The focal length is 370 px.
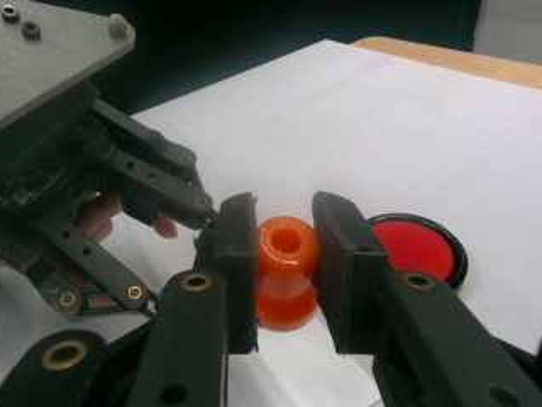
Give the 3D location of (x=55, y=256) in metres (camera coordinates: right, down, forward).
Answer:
(-0.077, 0.019, 0.127)

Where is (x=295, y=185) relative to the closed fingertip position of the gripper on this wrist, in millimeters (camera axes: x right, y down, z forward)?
(17, -21, 196)

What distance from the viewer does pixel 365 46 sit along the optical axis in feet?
1.89

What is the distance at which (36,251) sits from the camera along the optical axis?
4.74 inches

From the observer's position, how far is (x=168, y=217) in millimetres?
162

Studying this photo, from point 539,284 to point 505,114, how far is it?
0.20 metres

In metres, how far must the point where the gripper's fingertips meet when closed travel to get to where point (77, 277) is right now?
0.08

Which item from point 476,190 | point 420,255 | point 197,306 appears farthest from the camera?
point 476,190

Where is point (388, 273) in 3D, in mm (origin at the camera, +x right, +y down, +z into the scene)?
(23, 14, 74)

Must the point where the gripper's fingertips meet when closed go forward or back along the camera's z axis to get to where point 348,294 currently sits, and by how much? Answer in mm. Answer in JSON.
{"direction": "back", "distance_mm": 38}

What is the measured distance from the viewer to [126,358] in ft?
0.20

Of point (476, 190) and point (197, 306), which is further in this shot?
point (476, 190)

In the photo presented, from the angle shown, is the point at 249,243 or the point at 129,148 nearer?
the point at 249,243

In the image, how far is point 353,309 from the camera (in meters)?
0.07

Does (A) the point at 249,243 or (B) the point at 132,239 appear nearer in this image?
(A) the point at 249,243

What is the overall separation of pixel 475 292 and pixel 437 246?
0.03 meters

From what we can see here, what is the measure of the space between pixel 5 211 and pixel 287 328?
0.336ft

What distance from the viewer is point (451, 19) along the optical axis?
1145mm

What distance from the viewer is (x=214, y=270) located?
7.3cm

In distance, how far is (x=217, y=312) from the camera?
2.38 inches

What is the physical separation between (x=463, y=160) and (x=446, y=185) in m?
0.04

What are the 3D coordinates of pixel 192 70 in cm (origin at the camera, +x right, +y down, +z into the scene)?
(-13.8, -23.3, 63.6)

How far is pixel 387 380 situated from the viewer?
7.0cm

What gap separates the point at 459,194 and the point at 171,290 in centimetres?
25.5

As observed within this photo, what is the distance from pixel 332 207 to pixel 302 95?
1.218ft

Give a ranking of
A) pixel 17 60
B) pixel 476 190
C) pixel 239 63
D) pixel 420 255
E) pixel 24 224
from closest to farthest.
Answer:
pixel 17 60
pixel 24 224
pixel 420 255
pixel 476 190
pixel 239 63

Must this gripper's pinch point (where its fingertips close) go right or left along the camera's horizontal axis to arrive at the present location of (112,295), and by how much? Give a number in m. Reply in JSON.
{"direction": "left", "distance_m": 0.058}
